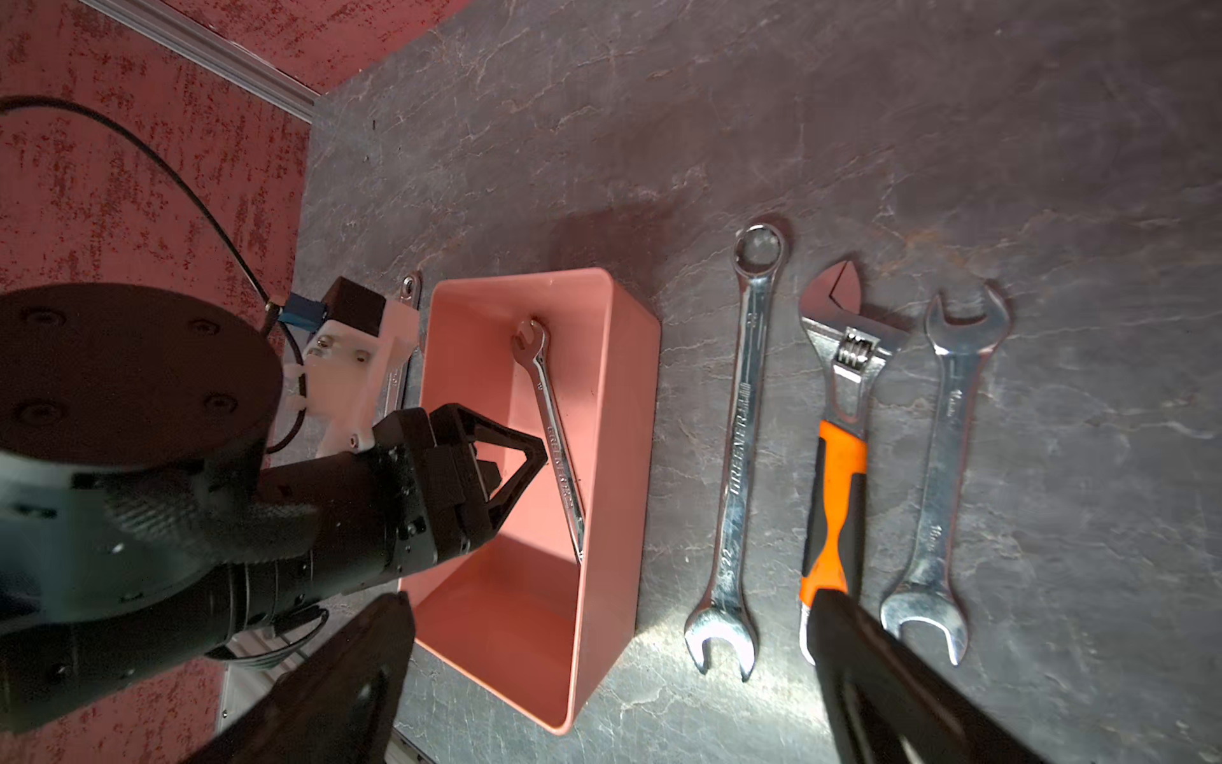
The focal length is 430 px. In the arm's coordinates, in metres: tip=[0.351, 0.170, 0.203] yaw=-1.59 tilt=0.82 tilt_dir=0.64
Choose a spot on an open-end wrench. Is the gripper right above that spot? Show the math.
Open-end wrench: pixel (528, 343)
Spot straight below the gripper: (785, 512)
Error right in the image ~ -0.193 m
Error up in the image ~ 0.115 m
Image right, in the arm's axes = (cos(yaw), sin(yaw)) = (cos(-1.59), sin(-1.59)) = (-0.019, -1.000)
Image up, in the arm's axes = (-sin(yaw), cos(yaw)) = (1.000, -0.019)
Move = error right * image right + error up * image up = -0.193 * (-0.019, -1.000) + 0.115 * (1.000, -0.019) = (0.119, 0.191) m
Target = tip + move = (0.351, 0.170) + (0.119, 0.191) = (0.470, 0.361) m
Length of the move = sqrt(0.119**2 + 0.191**2) = 0.225 m
Lined up (within 0.02 m)? 0.225 >= 0.02, so no
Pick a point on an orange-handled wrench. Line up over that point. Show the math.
Orange-handled wrench: pixel (855, 343)
Spot straight below the gripper: (785, 512)
Error right in the image ~ 0.043 m
Error up in the image ~ 0.088 m
Image right, in the arm's axes = (cos(yaw), sin(yaw)) = (cos(-1.59), sin(-1.59)) = (-0.019, -1.000)
Image up, in the arm's axes = (-sin(yaw), cos(yaw)) = (1.000, -0.019)
Move = error right * image right + error up * image up = 0.043 * (-0.019, -1.000) + 0.088 * (1.000, -0.019) = (0.087, -0.045) m
Target = tip + move = (0.351, 0.170) + (0.087, -0.045) = (0.438, 0.125) m
Length of the move = sqrt(0.087**2 + (-0.045)**2) = 0.098 m
Lined up already (within 0.02 m)? 0.098 >= 0.02, so no
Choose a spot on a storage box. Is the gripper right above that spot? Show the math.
Storage box: pixel (528, 619)
Spot straight below the gripper: (785, 512)
Error right in the image ~ -0.181 m
Error up in the image ~ -0.084 m
Image right, in the arm's axes = (cos(yaw), sin(yaw)) = (cos(-1.59), sin(-1.59)) = (-0.019, -1.000)
Image up, in the arm's axes = (-sin(yaw), cos(yaw)) = (1.000, -0.019)
Move = error right * image right + error up * image up = -0.181 * (-0.019, -1.000) + (-0.084) * (1.000, -0.019) = (-0.081, 0.183) m
Target = tip + move = (0.351, 0.170) + (-0.081, 0.183) = (0.270, 0.353) m
Length of the move = sqrt((-0.081)**2 + 0.183**2) = 0.200 m
Lined up (within 0.02 m)? 0.200 >= 0.02, so no
